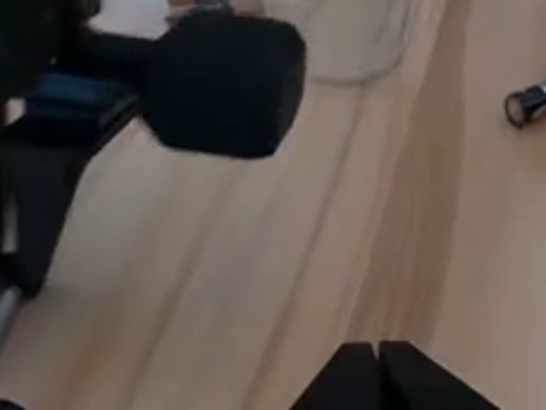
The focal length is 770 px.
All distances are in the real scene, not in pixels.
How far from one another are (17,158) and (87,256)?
0.211 feet

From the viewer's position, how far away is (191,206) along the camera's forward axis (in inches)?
12.02

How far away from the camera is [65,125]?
0.232 metres

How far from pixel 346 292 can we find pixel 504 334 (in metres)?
0.055

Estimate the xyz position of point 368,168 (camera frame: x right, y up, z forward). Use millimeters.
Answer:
(39, 15, 315)

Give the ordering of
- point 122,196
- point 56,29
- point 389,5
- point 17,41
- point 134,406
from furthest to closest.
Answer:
point 389,5 → point 122,196 → point 134,406 → point 56,29 → point 17,41

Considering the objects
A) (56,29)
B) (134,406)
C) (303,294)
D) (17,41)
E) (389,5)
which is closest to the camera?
(17,41)

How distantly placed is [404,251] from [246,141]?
9.6 cm

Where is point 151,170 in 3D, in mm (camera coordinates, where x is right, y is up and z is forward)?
(-50, 14, 322)

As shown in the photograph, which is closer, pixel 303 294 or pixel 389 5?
pixel 303 294

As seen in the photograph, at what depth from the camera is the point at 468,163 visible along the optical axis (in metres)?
0.314

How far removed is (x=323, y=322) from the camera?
0.261m

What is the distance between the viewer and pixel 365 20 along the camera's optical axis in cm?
35.2

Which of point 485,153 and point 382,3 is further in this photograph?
point 382,3

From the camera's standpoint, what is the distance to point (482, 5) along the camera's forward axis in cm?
40.0

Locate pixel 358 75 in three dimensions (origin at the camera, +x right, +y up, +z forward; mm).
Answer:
(40, 59, 356)

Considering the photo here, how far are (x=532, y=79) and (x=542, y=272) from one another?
0.386 ft

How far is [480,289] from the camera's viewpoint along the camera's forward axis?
0.876ft

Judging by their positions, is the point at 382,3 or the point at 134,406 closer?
the point at 134,406

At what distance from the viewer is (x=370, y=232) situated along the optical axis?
0.289 m

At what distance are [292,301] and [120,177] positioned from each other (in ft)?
0.319

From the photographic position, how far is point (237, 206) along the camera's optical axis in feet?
0.997

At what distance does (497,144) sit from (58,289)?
185mm
